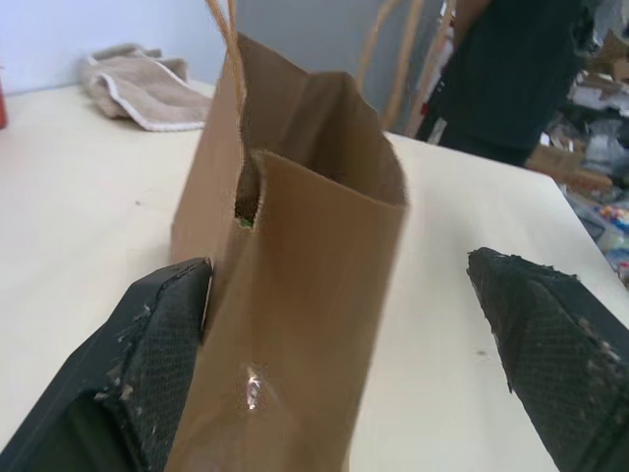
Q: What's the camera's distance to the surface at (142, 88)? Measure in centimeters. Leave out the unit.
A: 54.3
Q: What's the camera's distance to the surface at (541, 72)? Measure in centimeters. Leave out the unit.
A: 90.1
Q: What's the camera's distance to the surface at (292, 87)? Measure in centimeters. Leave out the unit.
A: 17.8
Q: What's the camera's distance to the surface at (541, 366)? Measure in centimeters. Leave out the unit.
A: 7.3
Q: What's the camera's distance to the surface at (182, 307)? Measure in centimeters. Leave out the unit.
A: 7.9
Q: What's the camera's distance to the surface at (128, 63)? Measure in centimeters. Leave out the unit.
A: 54.8
